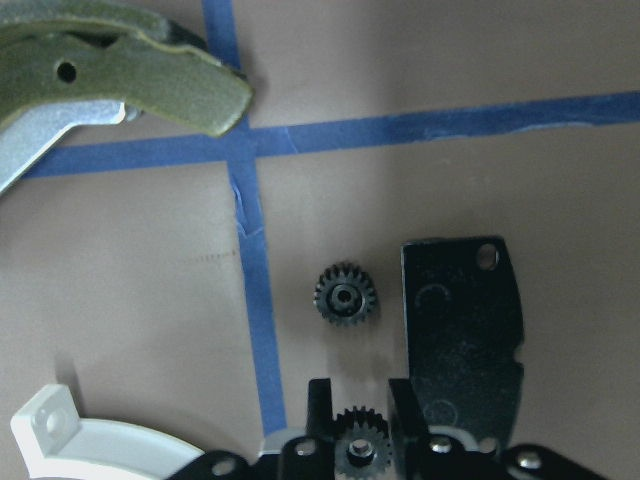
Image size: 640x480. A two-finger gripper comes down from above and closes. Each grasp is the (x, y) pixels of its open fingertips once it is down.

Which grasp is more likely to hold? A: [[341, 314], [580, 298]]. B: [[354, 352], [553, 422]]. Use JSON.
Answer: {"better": "B", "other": "blocked"}

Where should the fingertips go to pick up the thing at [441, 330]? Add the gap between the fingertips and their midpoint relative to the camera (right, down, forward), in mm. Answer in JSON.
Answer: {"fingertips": [[437, 438], [492, 218]], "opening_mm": 90, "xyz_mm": [52, 35, 173]}

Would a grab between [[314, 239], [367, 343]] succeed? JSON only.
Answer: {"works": true}

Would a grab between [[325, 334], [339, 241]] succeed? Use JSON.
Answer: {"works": true}

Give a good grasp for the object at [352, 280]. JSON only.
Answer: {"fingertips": [[327, 210], [357, 366]]}

